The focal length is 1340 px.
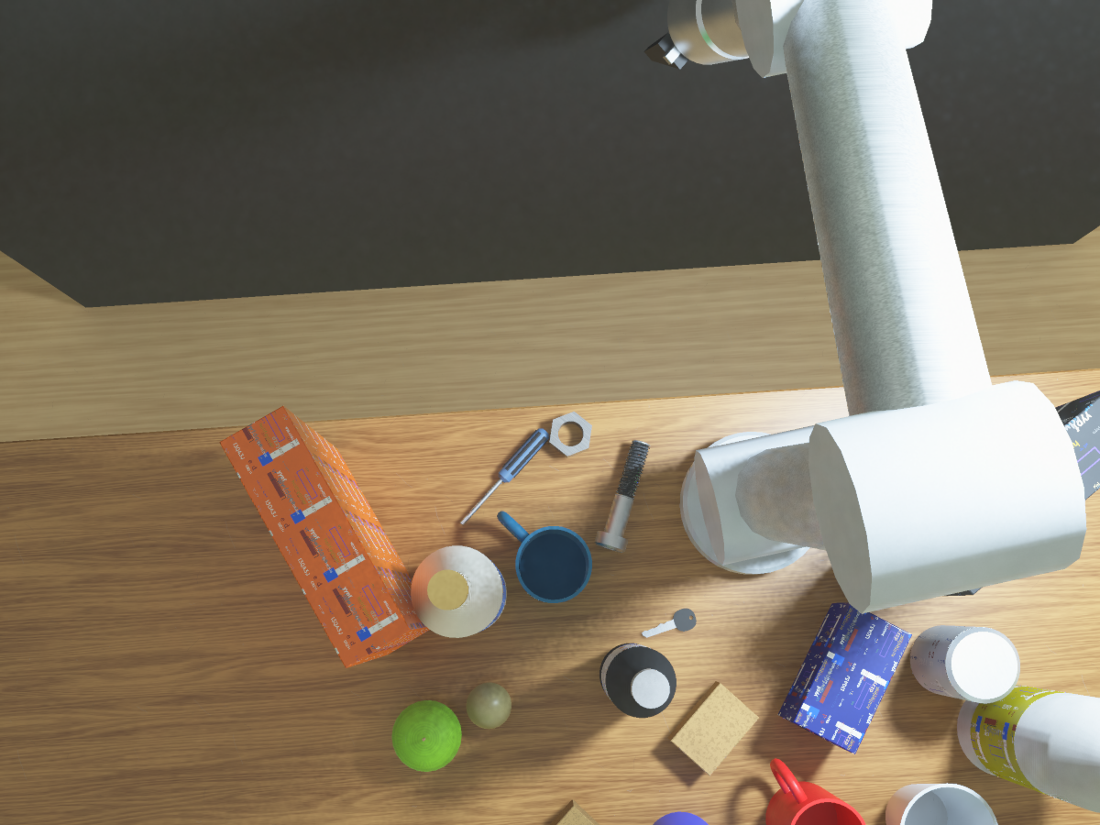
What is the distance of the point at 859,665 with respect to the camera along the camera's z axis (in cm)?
121.4

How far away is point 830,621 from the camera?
4.153ft

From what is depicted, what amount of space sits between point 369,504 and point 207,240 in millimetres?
776

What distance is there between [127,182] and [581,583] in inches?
31.64

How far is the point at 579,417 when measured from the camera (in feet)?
4.282

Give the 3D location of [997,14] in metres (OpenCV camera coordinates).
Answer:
(0.448, -0.399, 1.343)

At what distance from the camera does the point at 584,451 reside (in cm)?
131.8

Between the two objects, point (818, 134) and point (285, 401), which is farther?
point (285, 401)

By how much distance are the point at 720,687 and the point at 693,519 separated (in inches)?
6.24

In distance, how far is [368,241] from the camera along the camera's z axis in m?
1.996

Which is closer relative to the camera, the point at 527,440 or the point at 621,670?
the point at 621,670

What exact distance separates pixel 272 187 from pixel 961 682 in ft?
3.415

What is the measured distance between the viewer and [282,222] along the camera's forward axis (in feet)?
6.137

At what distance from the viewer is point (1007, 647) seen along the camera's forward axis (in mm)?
1177

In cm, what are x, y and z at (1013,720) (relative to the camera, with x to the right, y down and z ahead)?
(39.6, 26.4, 114.7)

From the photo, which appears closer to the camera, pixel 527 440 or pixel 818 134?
pixel 818 134

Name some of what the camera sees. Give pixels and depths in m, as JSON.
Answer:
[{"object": "box", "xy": [844, 676], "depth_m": 1.212}, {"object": "key", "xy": [676, 622], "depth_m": 1.295}]

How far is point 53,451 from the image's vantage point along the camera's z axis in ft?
4.316
